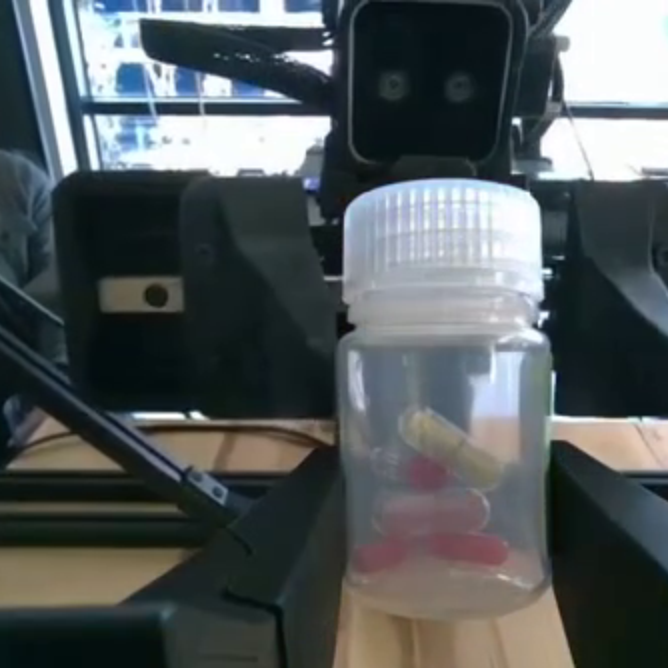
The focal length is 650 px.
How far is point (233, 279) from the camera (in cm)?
13.3
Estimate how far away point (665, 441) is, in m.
0.64
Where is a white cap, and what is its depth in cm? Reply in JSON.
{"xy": [439, 233], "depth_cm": 9.1}
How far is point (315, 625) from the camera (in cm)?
7.6
